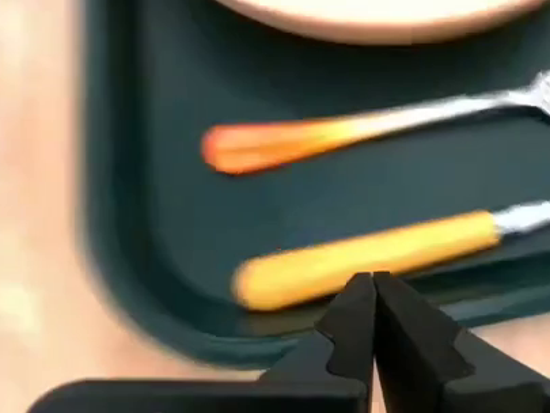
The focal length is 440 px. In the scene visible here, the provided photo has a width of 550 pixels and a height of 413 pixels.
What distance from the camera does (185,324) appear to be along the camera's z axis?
149mm

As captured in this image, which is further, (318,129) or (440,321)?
(318,129)

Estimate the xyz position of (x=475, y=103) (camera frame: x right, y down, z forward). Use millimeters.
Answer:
(79, -40, 164)

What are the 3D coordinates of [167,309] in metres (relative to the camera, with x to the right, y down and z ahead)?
(-0.036, 0.035, 0.152)

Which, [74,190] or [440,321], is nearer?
[440,321]

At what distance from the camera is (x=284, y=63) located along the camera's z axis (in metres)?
0.184

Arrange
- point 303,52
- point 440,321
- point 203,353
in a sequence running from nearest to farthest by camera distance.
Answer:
1. point 440,321
2. point 203,353
3. point 303,52

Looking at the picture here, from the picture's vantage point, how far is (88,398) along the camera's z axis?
0.121 feet

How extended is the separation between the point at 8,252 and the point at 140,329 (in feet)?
0.222

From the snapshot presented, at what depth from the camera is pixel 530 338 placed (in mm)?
137

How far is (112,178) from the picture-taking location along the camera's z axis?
0.172m

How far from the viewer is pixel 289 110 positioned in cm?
17.7

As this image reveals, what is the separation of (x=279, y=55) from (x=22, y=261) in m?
0.128

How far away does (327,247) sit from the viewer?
0.155 meters

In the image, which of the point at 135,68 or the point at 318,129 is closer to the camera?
the point at 318,129

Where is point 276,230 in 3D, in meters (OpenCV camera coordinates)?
(0.001, 0.009, 0.163)

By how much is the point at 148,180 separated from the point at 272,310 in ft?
0.229

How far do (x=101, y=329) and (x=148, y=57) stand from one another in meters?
0.112

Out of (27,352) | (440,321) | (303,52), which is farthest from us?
(303,52)

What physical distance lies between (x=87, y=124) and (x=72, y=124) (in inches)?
0.80

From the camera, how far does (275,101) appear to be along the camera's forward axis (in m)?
0.180

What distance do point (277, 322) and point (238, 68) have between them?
10.5cm

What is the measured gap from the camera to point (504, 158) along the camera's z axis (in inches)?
6.20
